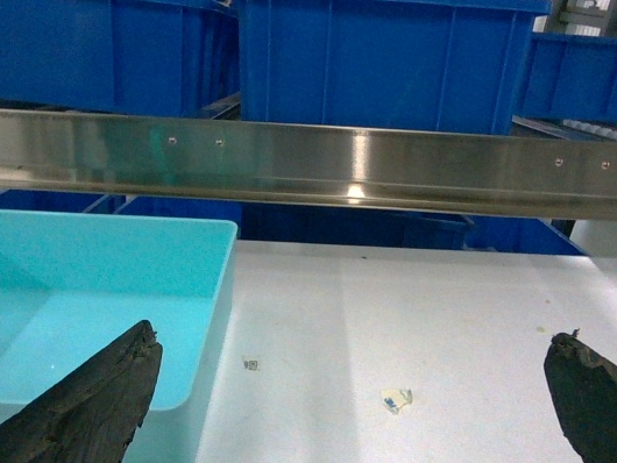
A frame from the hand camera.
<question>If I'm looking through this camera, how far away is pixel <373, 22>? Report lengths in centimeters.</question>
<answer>51.3 cm.</answer>
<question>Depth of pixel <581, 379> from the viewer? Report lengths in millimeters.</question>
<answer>Approximately 89 mm.</answer>
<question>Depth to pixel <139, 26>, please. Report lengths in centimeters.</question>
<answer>That's 64.4 cm.</answer>
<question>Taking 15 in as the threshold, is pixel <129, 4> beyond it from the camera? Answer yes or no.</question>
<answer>Yes.</answer>
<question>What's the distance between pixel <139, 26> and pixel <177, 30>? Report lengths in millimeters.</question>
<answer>Estimated: 53 mm.</answer>
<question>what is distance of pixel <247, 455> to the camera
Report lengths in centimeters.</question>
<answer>It's 37.0 cm away.</answer>
